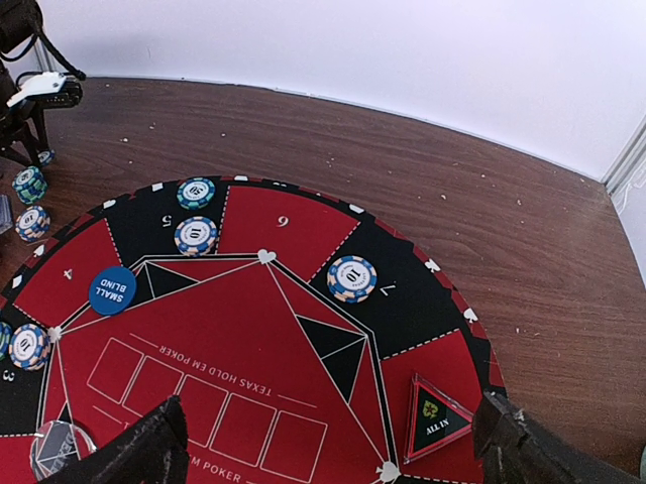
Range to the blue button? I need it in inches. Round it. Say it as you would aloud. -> Ten inches.
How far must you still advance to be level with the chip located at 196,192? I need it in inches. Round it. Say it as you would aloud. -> Ten inches.
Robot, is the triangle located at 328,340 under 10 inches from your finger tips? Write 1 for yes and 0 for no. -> 1
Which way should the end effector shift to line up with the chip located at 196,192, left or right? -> Left.
